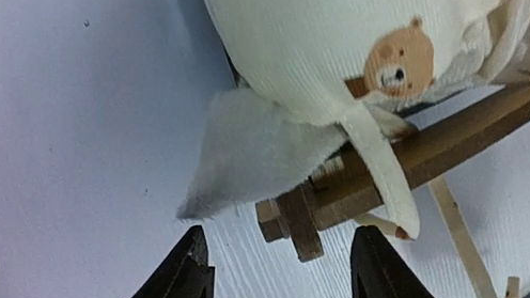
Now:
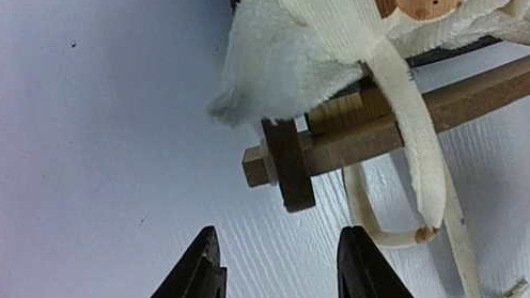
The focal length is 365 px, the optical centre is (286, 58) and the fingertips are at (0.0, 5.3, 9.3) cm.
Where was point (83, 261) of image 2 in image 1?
[86, 236]
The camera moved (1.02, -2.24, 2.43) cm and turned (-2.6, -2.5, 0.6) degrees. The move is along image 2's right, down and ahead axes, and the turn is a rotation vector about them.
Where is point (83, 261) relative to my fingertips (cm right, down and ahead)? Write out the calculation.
Match in image 1: (86, 236)
Lens distortion: too large to triangulate
Estimated depth: about 18.7 cm
Right of the camera: about -13.3 cm
Down from the camera: about 13.3 cm
From the fingertips = (right, down, depth) - fingertips = (-13.3, 13.3, 18.7) - (0.0, 5.3, 9.3) = (-13.3, 8.0, 9.4) cm
Is that point where the fingertips would close? no
